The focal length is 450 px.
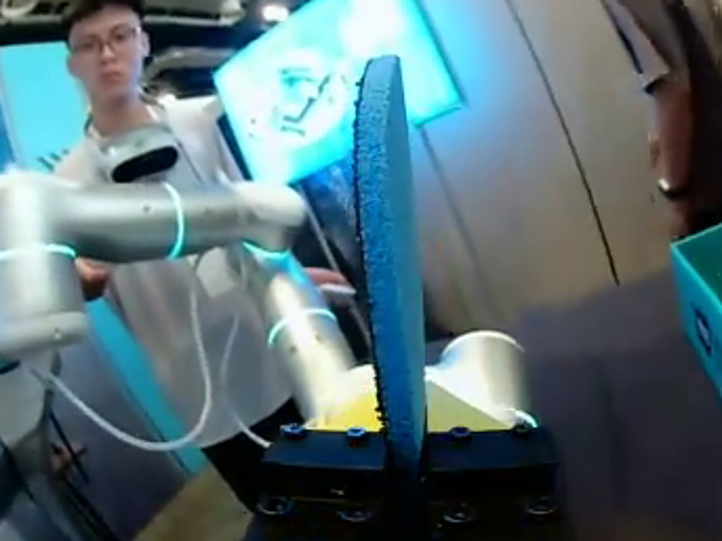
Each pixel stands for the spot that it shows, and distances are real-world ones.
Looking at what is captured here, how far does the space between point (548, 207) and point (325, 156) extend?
969 millimetres

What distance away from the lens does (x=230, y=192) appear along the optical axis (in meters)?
0.608

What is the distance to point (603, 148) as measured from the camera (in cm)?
148.5

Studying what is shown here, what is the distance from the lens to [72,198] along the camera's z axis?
406 millimetres

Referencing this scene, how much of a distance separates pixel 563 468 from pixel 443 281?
5.980 feet

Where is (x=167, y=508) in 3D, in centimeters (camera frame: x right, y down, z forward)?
(-110.9, 135.0, 206.8)

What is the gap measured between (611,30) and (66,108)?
2.801 meters

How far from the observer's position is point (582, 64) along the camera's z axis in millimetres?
1370

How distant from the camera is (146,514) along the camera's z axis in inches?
77.99

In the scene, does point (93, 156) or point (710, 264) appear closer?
point (710, 264)

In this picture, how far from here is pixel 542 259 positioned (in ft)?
6.230

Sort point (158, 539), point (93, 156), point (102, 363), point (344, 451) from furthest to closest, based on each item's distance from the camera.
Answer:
point (102, 363), point (158, 539), point (93, 156), point (344, 451)

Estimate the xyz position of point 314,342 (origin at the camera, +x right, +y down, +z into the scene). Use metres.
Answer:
(-0.059, 0.090, 0.551)

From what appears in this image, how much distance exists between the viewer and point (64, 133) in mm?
2082

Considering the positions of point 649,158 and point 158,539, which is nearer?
point 649,158

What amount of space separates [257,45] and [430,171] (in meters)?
0.973

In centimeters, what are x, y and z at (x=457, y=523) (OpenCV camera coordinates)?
(1.6, 4.7, 7.1)

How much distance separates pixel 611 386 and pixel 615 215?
133.8 centimetres

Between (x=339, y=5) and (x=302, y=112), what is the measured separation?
467 mm

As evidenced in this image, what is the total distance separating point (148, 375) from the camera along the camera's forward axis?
227.8 cm

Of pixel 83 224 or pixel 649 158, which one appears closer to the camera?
pixel 83 224

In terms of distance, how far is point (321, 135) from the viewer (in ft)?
5.691

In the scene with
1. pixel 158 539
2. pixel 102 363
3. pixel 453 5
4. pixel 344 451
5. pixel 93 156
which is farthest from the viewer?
pixel 102 363
